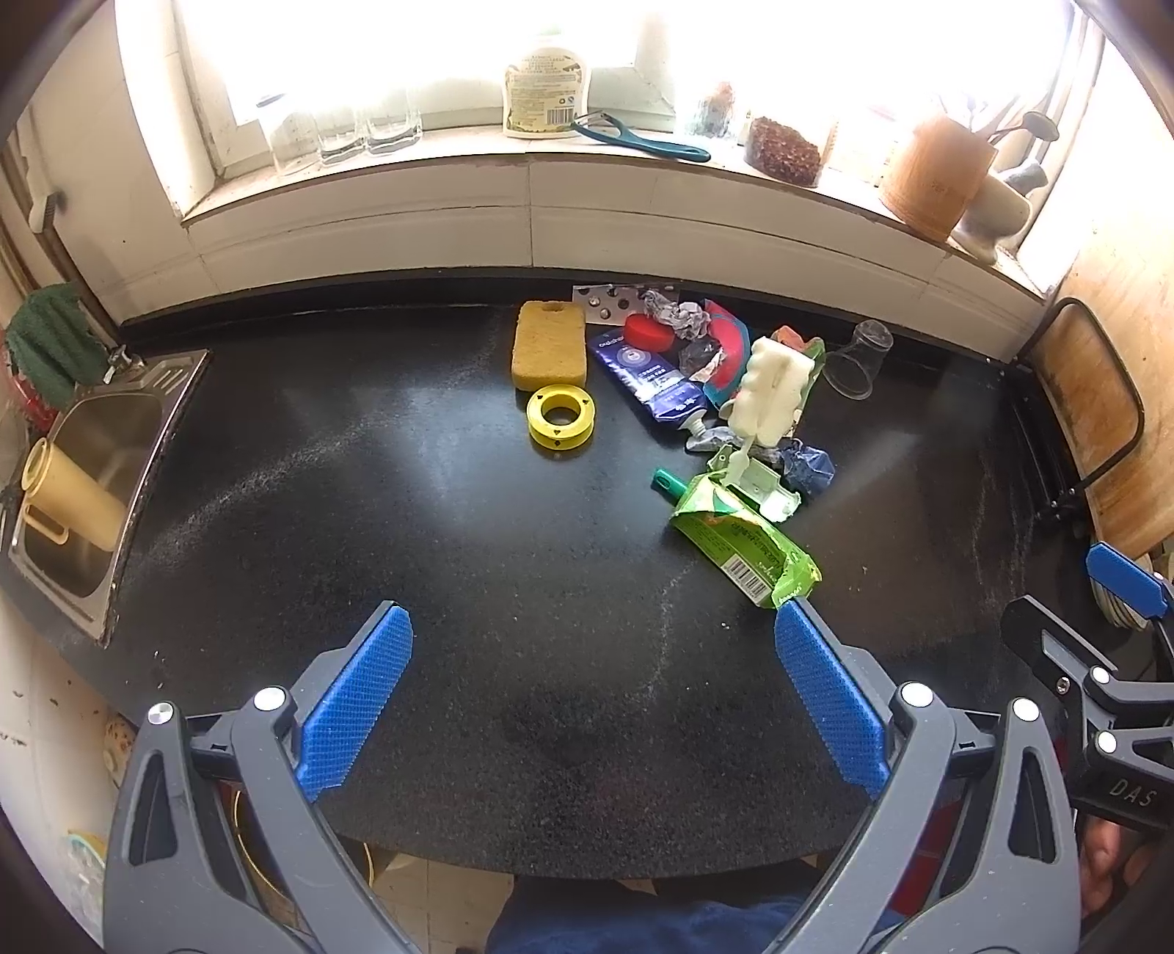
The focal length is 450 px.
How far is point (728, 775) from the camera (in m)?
0.251
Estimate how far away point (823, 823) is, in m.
0.227
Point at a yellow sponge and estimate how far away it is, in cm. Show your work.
Position in the image: (548, 343)
Edges: (513, 346), (585, 346)
Size in the image = 585 - 513 = 72 px
Physical size ~ 6.3 cm
Distance from the camera = focal length * physical size / size in the image = 450 * 6.3 / 72 = 39.4 cm
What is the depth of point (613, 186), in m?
0.338
